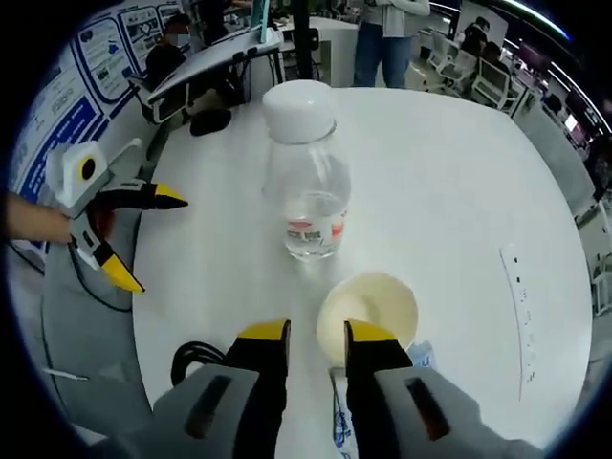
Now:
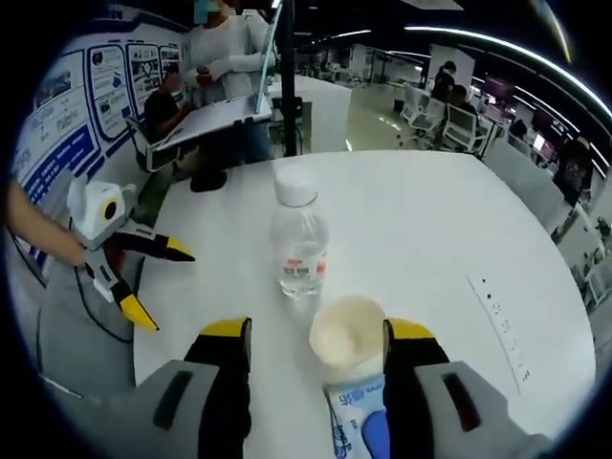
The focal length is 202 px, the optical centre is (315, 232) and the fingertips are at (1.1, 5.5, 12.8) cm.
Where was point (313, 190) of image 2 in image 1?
[328, 118]
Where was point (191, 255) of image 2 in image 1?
[184, 200]
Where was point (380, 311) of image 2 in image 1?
[402, 288]
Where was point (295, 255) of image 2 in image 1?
[304, 210]
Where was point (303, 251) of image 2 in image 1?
[316, 204]
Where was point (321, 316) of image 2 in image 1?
[334, 294]
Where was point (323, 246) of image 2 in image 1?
[343, 201]
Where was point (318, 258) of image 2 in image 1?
[334, 220]
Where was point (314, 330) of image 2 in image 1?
[324, 309]
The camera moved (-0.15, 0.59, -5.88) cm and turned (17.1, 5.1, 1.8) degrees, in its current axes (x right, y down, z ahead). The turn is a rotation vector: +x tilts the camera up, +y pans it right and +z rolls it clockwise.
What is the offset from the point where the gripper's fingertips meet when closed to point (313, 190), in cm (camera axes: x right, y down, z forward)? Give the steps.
Match in image 1: (328, 118)
Lens distortion: too large to triangulate
Depth by eye ≈ 14.6 cm
Right of the camera = (x - centre x) * depth / focal length = (313 - 315) * 14.6 / 202 = -0.1 cm
Down from the camera = (y - centre y) * depth / focal length = (190 - 232) * 14.6 / 202 = -3.0 cm
From the fingertips = (right, down, depth) - fingertips = (-0.1, -3.0, 14.6) - (1.1, 5.5, 12.8) = (-1.2, -8.5, 1.8) cm
Between the fingers? no
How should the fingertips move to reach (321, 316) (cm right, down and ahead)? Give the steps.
Match in image 1: (334, 294)
Lens distortion: small
With the camera's turn undone = (334, 294) rotated by (-17.1, -5.1, -1.8) degrees = (321, 368)
Parallax in y = 368 - 316 = 52 px
Pixels from centre = 368 - 232 = 136 px
Depth = (focal length * move down - pixels from centre * move ahead) / parallax = (202 * 0.59 - 136 * (-5.88)) / 52 = (119.18 - (-799.68)) / 52 = 918.86 / 52 = 17.7 cm
Right of the camera ≈ 0.6 cm
Down from the camera ≈ 7.9 cm
From the fingertips = (right, down, depth) - fingertips = (0.6, 7.9, 17.7) - (1.1, 5.5, 12.8) = (-0.5, 2.4, 4.9) cm
Between the fingers? no
